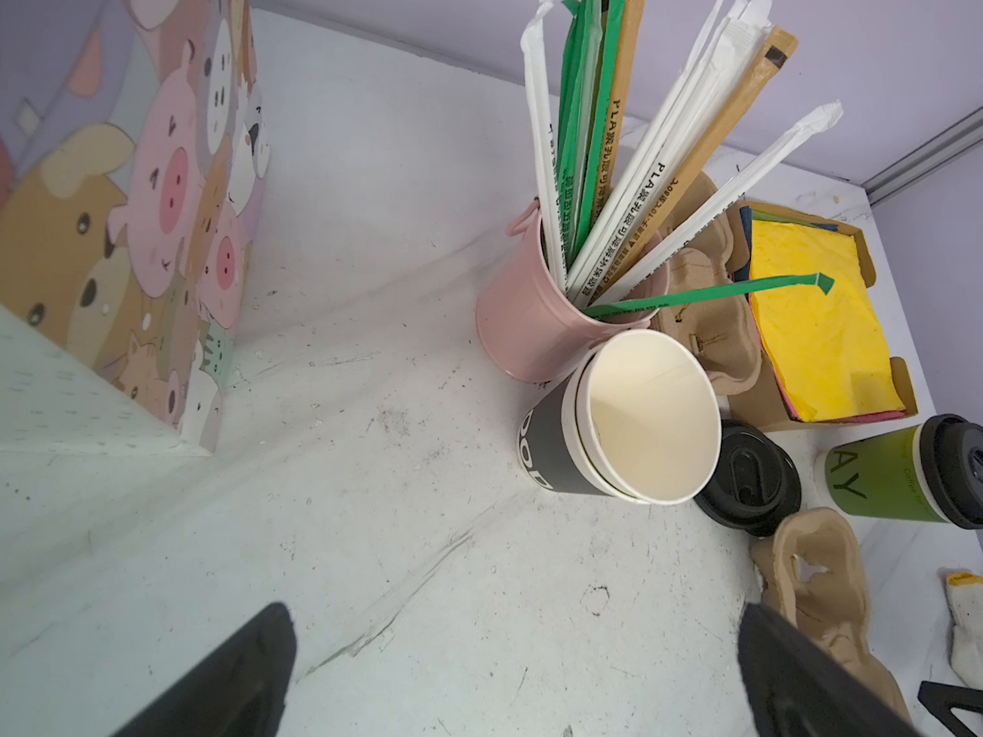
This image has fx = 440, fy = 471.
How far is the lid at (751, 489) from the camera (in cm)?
37.0
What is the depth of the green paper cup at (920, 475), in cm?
35.3
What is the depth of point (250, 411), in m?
0.272
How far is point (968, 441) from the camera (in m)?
0.366
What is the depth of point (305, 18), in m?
0.374
